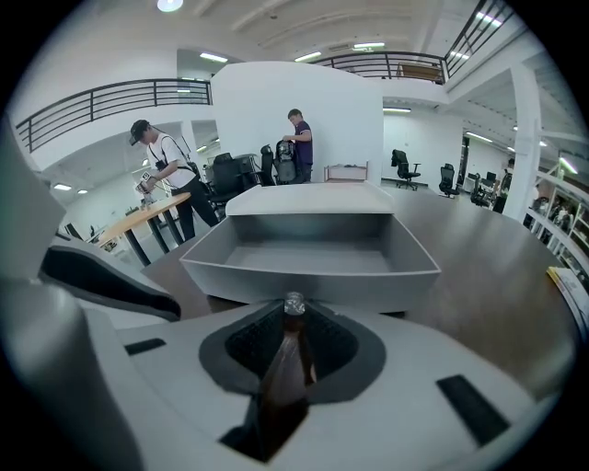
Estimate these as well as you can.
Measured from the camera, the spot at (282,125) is 2.2 m away.
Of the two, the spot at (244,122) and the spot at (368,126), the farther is the spot at (244,122).
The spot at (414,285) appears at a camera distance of 0.1 m.
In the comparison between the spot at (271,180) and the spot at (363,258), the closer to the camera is the spot at (363,258).
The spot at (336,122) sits 1.9 m from the camera.
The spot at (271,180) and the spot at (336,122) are 1.6 m apart.
